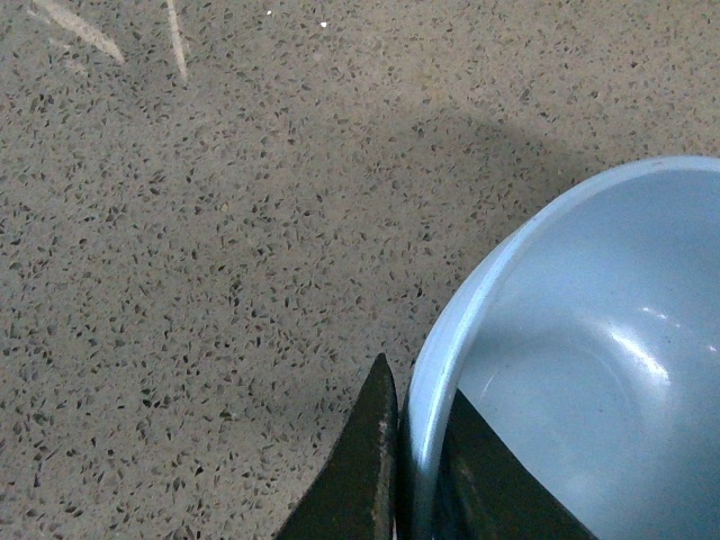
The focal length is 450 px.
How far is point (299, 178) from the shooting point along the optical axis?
153 mm

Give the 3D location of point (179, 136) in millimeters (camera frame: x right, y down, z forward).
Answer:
(-61, -47, 151)

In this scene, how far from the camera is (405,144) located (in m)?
0.162

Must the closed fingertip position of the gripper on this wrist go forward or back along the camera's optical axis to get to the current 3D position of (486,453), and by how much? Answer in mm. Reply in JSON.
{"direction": "back", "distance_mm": 33}

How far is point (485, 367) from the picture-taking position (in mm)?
125

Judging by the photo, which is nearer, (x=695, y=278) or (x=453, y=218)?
(x=695, y=278)

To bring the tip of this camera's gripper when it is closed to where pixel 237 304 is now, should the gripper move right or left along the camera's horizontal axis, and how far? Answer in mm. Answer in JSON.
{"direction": "left", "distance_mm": 47}

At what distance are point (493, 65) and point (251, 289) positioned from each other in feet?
0.418

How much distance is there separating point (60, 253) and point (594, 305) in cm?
16.0

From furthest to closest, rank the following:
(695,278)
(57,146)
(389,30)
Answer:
1. (389,30)
2. (57,146)
3. (695,278)

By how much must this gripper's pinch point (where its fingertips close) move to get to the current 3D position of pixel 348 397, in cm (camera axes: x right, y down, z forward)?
(-1.2, 1.6, 3.7)

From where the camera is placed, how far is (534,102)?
0.570ft

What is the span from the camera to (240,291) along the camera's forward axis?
0.464 ft

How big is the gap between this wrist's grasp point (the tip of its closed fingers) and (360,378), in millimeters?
41

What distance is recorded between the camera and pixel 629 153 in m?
0.174

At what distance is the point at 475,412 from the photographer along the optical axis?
7.9 centimetres

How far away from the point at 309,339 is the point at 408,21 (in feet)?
0.425

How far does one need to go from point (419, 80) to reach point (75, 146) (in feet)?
0.400

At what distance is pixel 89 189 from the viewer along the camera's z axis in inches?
5.59

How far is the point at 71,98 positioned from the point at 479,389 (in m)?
0.161

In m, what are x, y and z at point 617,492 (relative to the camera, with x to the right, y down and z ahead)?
(0.074, 0.062, 0.128)

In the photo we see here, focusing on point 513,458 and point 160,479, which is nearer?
point 513,458

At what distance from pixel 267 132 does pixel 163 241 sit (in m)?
0.051

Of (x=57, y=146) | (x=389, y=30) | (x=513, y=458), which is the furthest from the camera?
(x=389, y=30)

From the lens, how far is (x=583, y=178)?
0.168 metres

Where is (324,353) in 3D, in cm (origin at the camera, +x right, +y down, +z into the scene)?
(-1.1, 2.4, 14.1)

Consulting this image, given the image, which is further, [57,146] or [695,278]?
[57,146]
